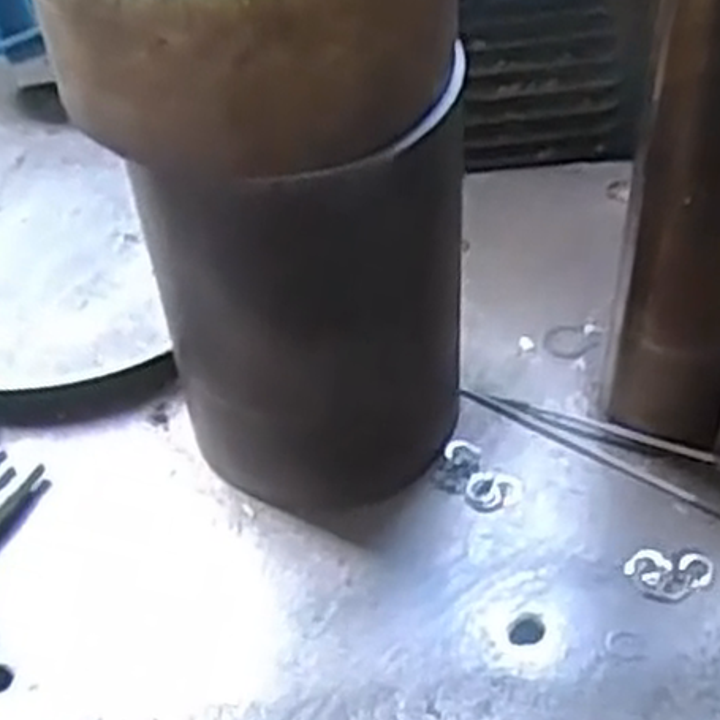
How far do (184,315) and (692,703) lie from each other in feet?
0.853

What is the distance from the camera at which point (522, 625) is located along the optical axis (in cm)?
48.9

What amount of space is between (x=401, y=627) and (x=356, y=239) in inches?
6.58

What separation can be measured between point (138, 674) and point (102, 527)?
0.267 ft

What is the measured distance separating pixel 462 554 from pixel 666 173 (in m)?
0.180

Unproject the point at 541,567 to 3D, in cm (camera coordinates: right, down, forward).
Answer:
(8.0, 9.2, 50.9)

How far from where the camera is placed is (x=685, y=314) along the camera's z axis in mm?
508

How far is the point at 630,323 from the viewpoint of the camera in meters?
0.529

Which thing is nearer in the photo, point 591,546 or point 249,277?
point 249,277

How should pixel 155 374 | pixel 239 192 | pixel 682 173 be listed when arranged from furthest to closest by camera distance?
1. pixel 155 374
2. pixel 682 173
3. pixel 239 192

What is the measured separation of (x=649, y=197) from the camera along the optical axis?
1.580ft

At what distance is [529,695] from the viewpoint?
465 millimetres

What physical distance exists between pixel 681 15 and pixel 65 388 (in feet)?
1.082

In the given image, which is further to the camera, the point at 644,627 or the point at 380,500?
the point at 380,500

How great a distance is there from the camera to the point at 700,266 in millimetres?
488

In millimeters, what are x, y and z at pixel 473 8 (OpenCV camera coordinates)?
(76, -230, 815)

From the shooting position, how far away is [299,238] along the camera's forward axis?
429 mm

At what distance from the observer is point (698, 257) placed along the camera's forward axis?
1.588ft

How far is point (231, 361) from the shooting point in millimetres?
492

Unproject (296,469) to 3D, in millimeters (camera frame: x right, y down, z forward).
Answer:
(-28, 50, 524)

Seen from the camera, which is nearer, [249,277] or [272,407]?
[249,277]

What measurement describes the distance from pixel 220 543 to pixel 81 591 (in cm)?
6.6

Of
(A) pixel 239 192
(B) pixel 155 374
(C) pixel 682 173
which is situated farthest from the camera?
(B) pixel 155 374
